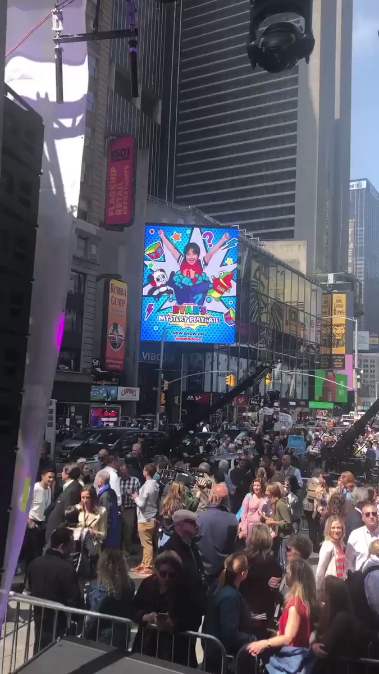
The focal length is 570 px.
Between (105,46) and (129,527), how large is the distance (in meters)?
37.4

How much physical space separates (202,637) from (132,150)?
39131 mm

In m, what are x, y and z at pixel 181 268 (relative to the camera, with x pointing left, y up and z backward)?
(0.72, 5.80, -48.25)

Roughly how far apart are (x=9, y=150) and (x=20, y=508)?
79.0 inches

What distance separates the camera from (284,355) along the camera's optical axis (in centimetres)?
7312

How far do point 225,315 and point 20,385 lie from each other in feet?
149

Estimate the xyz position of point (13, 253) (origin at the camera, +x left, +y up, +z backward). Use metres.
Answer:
(0.95, 0.45, -3.07)

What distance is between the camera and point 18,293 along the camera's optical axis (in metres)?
3.13

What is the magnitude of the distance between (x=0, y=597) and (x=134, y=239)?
4768 cm

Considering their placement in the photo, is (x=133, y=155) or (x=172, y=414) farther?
(x=172, y=414)

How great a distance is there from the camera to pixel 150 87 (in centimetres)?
6769

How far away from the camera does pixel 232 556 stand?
4535mm

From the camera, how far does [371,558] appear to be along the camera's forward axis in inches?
205

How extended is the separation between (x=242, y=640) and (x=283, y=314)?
230ft

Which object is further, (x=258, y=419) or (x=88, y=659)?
(x=258, y=419)

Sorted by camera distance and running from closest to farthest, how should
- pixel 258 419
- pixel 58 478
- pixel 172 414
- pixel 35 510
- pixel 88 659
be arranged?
1. pixel 88 659
2. pixel 35 510
3. pixel 58 478
4. pixel 258 419
5. pixel 172 414

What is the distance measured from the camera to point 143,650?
4.36 m

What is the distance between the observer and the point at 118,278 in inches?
1761

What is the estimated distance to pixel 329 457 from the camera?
60.3 feet

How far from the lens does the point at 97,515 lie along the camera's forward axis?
717cm

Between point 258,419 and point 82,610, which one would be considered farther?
point 258,419

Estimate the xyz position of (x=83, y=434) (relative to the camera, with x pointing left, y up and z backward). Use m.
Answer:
(4.20, -3.85, -22.42)

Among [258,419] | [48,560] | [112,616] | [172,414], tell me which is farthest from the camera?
[172,414]
